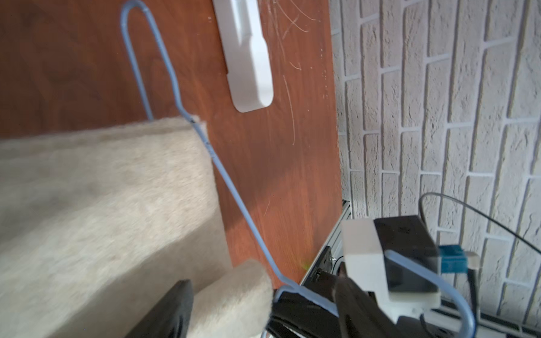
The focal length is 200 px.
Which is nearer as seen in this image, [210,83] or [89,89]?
[89,89]

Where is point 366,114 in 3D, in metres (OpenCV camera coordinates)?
(0.272, -0.143, 0.581)

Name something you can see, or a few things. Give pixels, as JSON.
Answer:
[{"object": "hanger", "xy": [232, 191]}]

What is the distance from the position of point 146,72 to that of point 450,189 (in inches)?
26.68

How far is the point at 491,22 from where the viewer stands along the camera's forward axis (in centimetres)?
40.7

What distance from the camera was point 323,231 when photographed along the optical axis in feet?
1.68

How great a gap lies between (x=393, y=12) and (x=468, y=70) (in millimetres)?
201

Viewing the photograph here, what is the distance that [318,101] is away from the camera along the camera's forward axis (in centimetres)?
46.6

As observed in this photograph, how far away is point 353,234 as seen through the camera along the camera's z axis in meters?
0.13

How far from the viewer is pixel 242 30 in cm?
22.5

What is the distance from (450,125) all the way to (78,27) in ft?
2.15

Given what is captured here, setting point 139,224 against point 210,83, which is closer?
point 139,224

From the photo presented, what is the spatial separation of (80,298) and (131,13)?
0.641 ft

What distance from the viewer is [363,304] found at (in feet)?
0.24

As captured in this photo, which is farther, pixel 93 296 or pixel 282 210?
pixel 282 210

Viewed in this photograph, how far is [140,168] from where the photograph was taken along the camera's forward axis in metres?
0.14

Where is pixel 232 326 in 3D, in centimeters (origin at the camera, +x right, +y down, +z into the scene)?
(-2.8, 10.7, 14.5)

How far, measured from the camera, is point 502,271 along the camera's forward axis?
0.52 m
